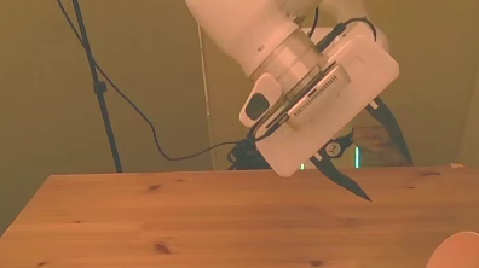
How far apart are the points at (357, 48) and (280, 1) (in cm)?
11.1
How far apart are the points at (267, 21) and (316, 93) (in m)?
0.103
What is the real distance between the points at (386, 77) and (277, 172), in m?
0.174
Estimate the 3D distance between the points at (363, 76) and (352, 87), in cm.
1.8
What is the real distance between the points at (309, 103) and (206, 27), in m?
0.152
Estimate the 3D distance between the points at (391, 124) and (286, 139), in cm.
13.2
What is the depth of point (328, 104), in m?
0.585
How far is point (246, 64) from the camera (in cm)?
57.0
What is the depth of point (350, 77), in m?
0.576
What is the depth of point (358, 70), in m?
0.573
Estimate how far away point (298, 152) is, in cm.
60.3
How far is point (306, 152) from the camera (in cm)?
60.2
